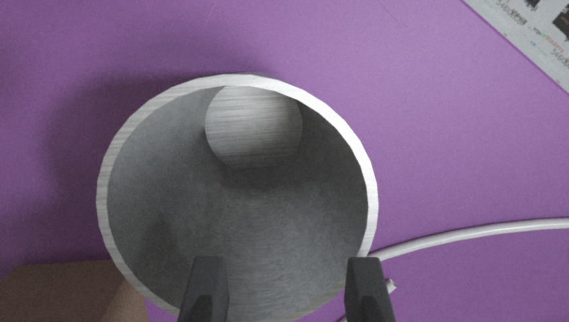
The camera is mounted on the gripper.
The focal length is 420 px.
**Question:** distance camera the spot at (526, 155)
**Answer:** 24.3cm

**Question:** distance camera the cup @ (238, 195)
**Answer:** 21.3cm

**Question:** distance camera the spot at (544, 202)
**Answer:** 25.3cm

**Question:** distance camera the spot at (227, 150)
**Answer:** 23.3cm

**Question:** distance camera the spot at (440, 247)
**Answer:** 26.1cm

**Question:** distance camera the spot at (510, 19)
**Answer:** 89.0cm

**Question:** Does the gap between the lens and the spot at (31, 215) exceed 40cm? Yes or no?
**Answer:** No

